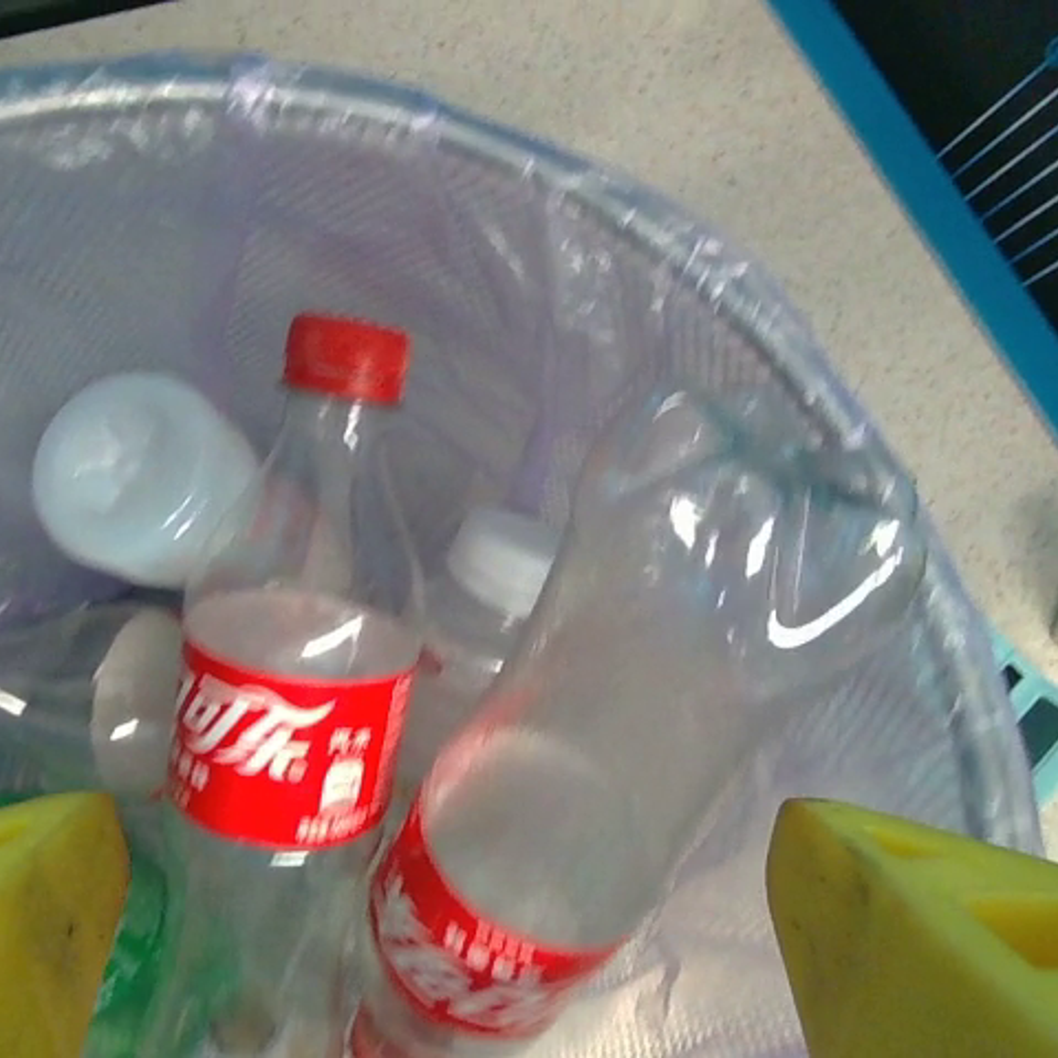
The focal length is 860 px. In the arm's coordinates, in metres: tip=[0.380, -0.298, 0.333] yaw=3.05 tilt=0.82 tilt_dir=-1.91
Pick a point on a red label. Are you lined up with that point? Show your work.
Red label: pixel (283, 761)
Spot straight below the gripper: (317, 821)
Offset right in the picture: about -0.009 m
Offset up in the picture: about 0.013 m
Picture right, in the arm's axes = (cos(yaw), sin(yaw)) = (cos(3.05), sin(3.05)) = (-0.996, 0.091)
Picture up, in the arm's axes = (-sin(yaw), cos(yaw)) = (-0.091, -0.996)
Move = offset right * picture right + offset up * picture up = -0.009 * (-0.996, 0.091) + 0.013 * (-0.091, -0.996) = (0.008, -0.014) m
Target = tip + move = (0.380, -0.298) + (0.008, -0.014) = (0.388, -0.312) m
Length of the move = sqrt(0.008^2 + (-0.014)^2) = 0.016 m
Lined up (within 0.02 m)? 0.016 < 0.02, so yes
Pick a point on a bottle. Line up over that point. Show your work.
Bottle: pixel (296, 651)
Spot straight below the gripper: (317, 821)
Offset right in the picture: about -0.009 m
Offset up in the picture: about 0.038 m
Picture right, in the arm's axes = (cos(yaw), sin(yaw)) = (cos(3.05), sin(3.05)) = (-0.996, 0.091)
Picture up, in the arm's axes = (-sin(yaw), cos(yaw)) = (-0.091, -0.996)
Move = offset right * picture right + offset up * picture up = -0.009 * (-0.996, 0.091) + 0.038 * (-0.091, -0.996) = (0.006, -0.039) m
Target = tip + move = (0.380, -0.298) + (0.006, -0.039) = (0.386, -0.337) m
Length of the move = sqrt(0.006^2 + (-0.039)^2) = 0.039 m
Lined up already (within 0.02 m)? 0.039 >= 0.02, so no
